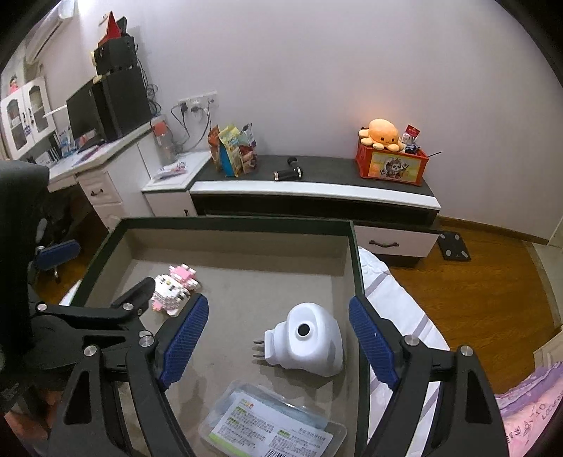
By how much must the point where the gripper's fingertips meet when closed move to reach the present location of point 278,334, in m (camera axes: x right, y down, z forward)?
(0.000, 0.031, 0.017)

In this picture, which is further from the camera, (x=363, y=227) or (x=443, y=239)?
(x=443, y=239)

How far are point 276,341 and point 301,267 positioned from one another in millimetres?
98

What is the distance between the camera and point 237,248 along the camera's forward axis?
23.5 centimetres

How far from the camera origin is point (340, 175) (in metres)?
0.955

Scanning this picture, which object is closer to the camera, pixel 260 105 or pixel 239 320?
pixel 239 320

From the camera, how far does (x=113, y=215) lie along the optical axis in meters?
0.913

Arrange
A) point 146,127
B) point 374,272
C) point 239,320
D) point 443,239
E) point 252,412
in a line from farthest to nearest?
point 443,239 > point 146,127 > point 374,272 > point 239,320 > point 252,412

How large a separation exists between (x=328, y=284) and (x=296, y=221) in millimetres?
72

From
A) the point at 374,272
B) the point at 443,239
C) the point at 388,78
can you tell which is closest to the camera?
the point at 374,272

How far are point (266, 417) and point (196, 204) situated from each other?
3.380 ft

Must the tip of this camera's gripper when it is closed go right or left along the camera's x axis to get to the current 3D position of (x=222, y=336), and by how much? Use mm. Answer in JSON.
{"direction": "left", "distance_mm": 51}

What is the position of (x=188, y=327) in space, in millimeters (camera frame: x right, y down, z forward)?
(-40, 39, 88)

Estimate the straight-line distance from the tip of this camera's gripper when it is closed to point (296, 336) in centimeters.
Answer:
2.8

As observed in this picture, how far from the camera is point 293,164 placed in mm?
989

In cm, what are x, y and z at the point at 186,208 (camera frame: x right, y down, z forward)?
(-45.7, -16.3, 102.2)

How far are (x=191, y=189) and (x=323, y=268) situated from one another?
2.961ft

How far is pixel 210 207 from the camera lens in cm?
101.3

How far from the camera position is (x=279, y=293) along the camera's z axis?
212mm

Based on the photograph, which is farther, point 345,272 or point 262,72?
point 262,72

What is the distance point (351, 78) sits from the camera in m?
0.765

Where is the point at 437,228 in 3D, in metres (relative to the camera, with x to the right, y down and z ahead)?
(0.771, -0.062, 0.839)

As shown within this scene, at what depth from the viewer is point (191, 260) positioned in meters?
0.242

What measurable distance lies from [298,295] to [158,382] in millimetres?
165

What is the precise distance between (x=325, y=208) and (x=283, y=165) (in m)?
0.323

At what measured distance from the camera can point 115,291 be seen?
0.213 meters

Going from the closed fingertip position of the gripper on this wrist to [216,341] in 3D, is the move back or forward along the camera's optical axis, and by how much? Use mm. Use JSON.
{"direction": "forward", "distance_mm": 49}
